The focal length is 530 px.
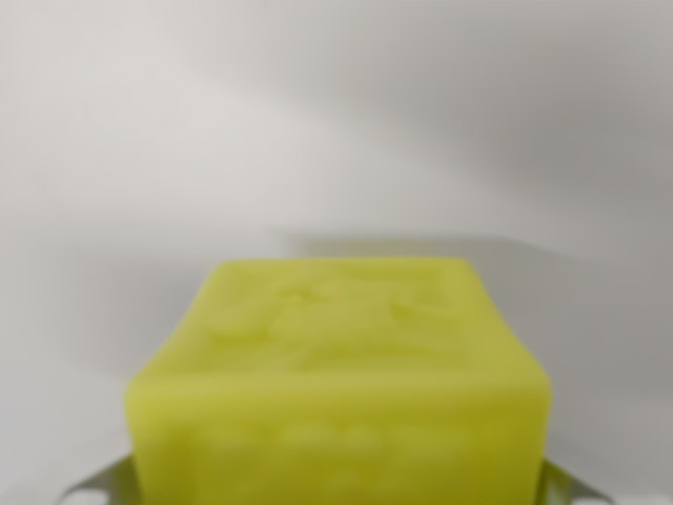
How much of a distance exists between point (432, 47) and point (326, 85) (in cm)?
2.6

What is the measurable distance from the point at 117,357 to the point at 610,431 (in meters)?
0.143

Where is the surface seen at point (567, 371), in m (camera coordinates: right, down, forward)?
(0.063, 0.033, 0.151)

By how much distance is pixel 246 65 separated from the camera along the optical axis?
125 mm

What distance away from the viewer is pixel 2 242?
0.450ft

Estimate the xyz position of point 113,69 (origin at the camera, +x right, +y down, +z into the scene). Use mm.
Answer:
(-54, -43, 125)

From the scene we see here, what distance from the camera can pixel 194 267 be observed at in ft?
0.459

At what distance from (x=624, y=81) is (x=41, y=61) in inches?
5.38

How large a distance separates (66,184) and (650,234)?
14.9cm

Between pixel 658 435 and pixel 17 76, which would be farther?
pixel 658 435

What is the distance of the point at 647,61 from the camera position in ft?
0.413

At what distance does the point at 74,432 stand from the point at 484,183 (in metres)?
0.134

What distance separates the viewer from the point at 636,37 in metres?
0.124

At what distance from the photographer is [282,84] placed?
127 millimetres

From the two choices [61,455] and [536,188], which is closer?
[536,188]

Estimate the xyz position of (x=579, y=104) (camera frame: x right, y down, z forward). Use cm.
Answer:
(5.7, -3.6, 12.9)

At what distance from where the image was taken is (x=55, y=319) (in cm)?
14.4

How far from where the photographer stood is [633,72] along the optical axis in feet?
0.416

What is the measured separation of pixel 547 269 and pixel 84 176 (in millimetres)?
121

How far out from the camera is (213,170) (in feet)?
0.435
